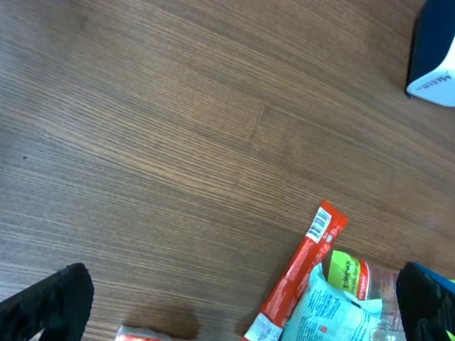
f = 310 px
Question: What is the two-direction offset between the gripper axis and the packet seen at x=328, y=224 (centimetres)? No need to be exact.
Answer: right 8, down 11

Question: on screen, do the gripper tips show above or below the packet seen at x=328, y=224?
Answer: below

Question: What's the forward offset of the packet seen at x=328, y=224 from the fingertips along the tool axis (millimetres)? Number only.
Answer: 182

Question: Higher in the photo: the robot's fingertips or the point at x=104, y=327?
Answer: the robot's fingertips

